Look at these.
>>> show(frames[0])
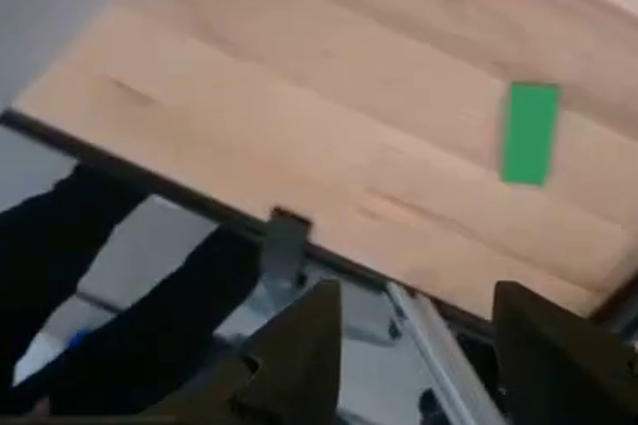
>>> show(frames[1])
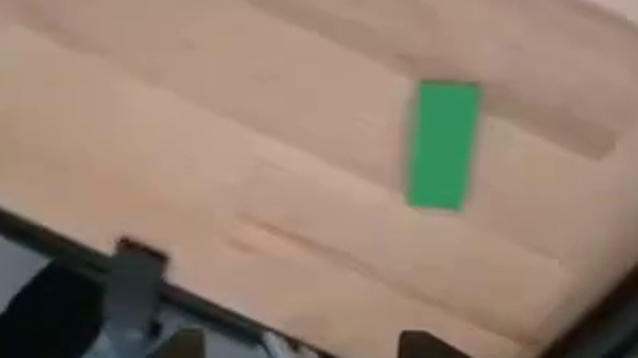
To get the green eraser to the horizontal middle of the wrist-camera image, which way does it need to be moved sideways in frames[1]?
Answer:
left
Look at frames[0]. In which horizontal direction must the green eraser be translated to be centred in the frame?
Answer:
left
